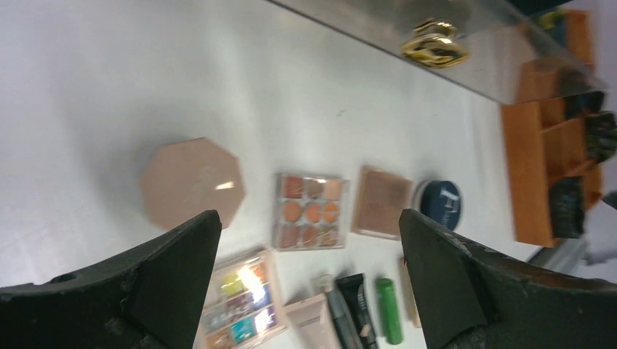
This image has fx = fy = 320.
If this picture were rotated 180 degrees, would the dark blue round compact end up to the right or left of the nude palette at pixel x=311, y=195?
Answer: left
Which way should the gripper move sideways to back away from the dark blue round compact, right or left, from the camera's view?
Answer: left
